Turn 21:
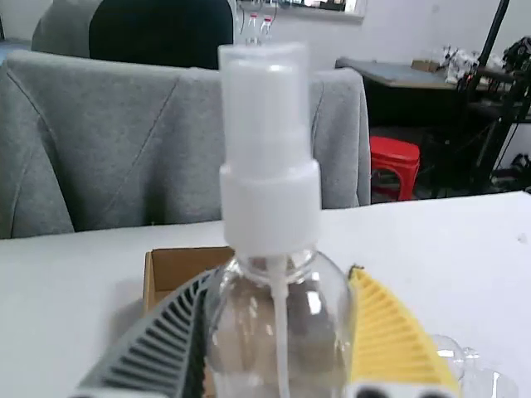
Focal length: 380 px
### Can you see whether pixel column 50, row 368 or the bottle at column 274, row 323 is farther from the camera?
Pixel column 50, row 368.

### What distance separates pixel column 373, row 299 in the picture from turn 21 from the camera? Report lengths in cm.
9.3 cm.

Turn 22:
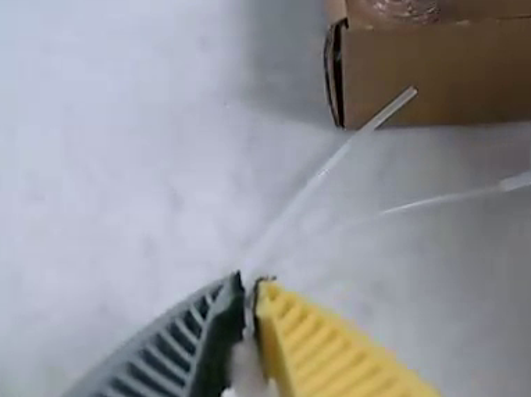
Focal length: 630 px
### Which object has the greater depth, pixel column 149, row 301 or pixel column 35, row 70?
Pixel column 35, row 70.

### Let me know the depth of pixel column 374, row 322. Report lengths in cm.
20.2 cm.

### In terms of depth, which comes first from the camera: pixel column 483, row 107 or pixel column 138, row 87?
Pixel column 483, row 107.

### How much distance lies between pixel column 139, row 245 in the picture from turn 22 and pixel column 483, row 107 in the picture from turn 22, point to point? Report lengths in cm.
13.4 cm.

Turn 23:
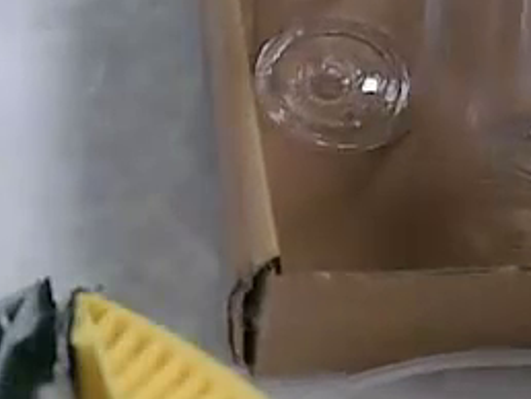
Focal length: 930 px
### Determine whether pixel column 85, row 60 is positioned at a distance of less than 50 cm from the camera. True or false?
True.

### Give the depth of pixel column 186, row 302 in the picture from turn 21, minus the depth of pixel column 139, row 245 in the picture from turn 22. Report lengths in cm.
-13.3 cm.

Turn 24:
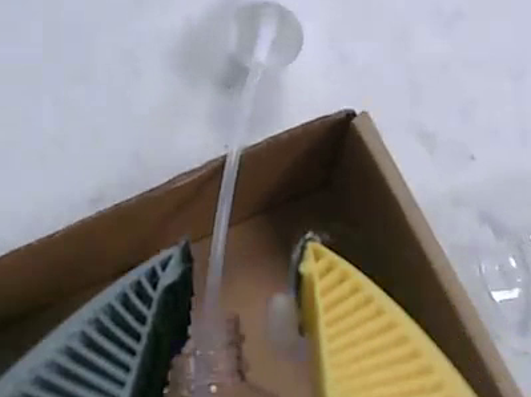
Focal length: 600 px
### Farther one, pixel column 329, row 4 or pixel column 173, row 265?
Pixel column 329, row 4.

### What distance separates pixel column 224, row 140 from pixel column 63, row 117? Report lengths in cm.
6.2 cm.

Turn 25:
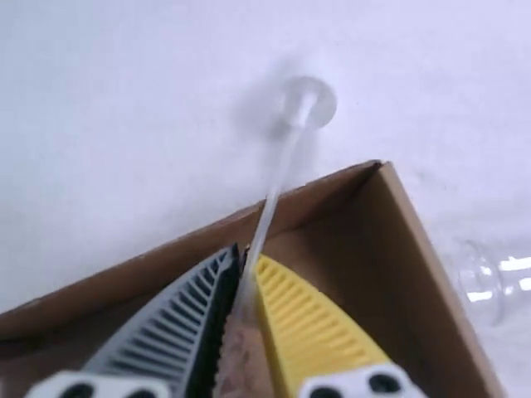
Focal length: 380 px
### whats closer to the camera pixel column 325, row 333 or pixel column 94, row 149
Pixel column 325, row 333.

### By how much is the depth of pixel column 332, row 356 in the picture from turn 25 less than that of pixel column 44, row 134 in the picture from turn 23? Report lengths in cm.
15.2 cm.

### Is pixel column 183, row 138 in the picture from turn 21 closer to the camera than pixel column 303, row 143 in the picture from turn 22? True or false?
False.

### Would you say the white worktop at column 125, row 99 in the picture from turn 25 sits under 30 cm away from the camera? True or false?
True.

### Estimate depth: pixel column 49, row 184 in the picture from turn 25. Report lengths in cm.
19.7 cm.

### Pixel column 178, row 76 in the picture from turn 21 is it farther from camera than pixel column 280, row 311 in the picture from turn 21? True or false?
True.

